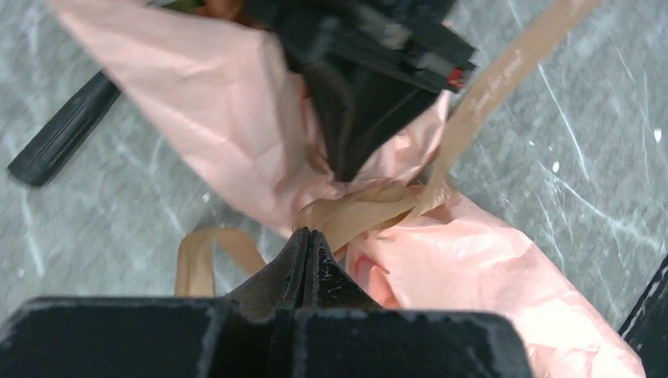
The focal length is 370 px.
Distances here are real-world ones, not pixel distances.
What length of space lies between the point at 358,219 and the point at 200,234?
0.100 meters

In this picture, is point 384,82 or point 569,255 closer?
point 384,82

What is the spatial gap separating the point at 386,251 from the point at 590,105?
224 mm

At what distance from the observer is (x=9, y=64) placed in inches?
8.07

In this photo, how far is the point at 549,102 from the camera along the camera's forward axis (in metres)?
0.290

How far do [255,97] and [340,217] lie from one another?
7.6 centimetres

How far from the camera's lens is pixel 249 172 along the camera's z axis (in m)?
0.195

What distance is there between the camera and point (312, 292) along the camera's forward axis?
0.276 ft

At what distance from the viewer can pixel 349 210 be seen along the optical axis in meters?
0.202

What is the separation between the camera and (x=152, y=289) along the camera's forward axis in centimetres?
22.1

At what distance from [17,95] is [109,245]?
3.95 inches

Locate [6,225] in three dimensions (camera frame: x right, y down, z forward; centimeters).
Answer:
(-18.8, 2.1, 20.3)

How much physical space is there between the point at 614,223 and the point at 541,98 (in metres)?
0.122

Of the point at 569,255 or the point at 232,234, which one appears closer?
the point at 232,234

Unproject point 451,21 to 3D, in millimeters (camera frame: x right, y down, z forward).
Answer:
(86, -123, 271)

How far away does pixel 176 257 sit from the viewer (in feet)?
0.735

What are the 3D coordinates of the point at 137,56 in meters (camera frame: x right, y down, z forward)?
(-0.090, -0.061, 0.166)

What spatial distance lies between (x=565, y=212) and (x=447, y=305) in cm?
14.8

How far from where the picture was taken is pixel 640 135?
0.310m

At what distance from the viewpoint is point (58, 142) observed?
7.90 inches

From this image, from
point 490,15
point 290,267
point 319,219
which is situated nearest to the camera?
point 290,267

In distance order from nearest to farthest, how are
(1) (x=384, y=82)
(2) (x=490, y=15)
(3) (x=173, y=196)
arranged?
1. (1) (x=384, y=82)
2. (3) (x=173, y=196)
3. (2) (x=490, y=15)
